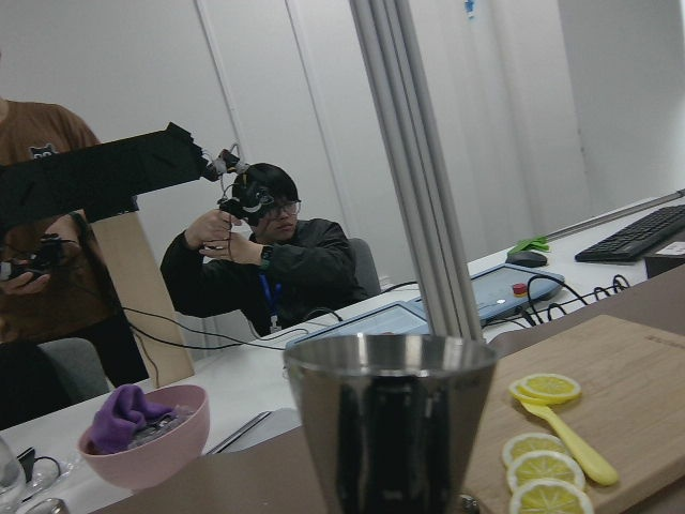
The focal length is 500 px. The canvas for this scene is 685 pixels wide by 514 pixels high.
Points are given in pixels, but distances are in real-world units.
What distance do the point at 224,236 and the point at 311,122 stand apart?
1431 millimetres

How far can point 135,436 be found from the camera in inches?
29.30

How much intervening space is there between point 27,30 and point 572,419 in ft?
8.158

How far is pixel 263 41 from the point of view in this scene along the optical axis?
2396 mm

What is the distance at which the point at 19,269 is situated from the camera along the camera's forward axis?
1181mm

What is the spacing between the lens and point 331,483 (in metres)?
0.209

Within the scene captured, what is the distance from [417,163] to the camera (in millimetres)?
604

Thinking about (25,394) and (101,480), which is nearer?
(101,480)

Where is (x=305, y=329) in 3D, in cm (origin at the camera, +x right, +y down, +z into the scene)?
(-9.5, 17.6, 126.4)

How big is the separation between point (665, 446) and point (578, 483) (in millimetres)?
86

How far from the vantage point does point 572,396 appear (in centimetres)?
48.0

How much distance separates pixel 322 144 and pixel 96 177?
64.10 inches

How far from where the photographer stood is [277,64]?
7.975ft

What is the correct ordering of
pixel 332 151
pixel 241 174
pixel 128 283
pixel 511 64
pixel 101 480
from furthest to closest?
pixel 511 64
pixel 332 151
pixel 241 174
pixel 128 283
pixel 101 480

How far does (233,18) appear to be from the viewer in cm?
233.9

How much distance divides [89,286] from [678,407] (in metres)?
1.381

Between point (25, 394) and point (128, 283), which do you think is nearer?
point (128, 283)

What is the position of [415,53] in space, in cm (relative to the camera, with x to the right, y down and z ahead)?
(8.6, -24.6, 59.1)

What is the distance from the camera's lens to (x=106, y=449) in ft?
2.358

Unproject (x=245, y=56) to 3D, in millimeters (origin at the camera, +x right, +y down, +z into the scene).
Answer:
(-465, -972, 2374)

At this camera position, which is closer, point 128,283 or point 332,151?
point 128,283

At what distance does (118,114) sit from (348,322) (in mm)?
1678

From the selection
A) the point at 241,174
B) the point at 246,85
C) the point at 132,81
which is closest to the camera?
the point at 241,174
